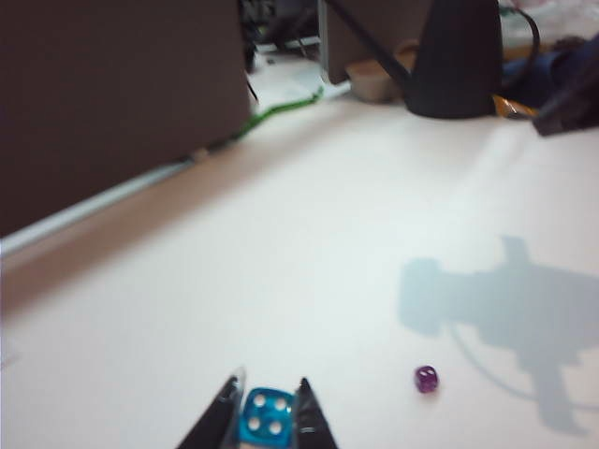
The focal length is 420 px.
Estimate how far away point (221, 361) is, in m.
0.301
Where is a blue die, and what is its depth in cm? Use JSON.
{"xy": [265, 423], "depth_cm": 9.3}
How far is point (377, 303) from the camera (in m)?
0.339
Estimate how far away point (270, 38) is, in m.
1.148
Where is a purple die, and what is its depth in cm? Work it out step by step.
Pixel: (425, 374)
Opposite edges: (426, 366), (426, 392)
Size in pixels = 392 - 366 = 26 px
True size ≈ 1.5 cm
Distance from the camera = focal length × true size / size in pixels = 420 × 1.5 / 26 = 24.2 cm
